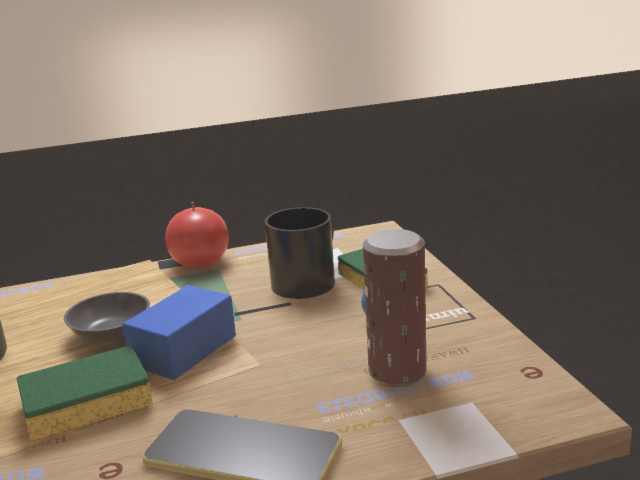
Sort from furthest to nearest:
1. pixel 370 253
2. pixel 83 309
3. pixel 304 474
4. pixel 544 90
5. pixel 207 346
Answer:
pixel 544 90 > pixel 83 309 > pixel 207 346 > pixel 370 253 > pixel 304 474

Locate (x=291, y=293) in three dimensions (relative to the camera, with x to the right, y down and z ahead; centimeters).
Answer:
(-3.2, 6.0, 86.8)

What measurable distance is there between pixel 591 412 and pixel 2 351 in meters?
0.562

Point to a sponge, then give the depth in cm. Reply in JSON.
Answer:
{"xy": [83, 392], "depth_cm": 66.3}

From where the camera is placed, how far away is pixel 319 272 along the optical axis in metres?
0.864

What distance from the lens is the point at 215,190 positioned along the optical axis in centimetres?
396.3

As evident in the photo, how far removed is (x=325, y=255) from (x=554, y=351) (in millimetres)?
1642

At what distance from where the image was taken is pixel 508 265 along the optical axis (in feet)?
9.514

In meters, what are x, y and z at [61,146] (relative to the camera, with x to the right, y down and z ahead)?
(-1.674, -0.606, 5.019)

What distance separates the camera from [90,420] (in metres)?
0.666

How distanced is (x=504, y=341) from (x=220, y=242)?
0.367 m

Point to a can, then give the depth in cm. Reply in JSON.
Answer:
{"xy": [395, 306], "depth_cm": 65.8}

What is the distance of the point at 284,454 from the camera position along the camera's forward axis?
60.1 cm

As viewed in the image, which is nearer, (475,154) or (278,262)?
(278,262)

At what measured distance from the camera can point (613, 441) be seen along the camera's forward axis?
61.9 cm

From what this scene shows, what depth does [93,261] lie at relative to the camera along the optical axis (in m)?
3.193

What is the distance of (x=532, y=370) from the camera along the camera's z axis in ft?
2.308

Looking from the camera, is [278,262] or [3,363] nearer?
[3,363]

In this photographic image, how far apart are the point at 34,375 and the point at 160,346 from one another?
4.44 inches
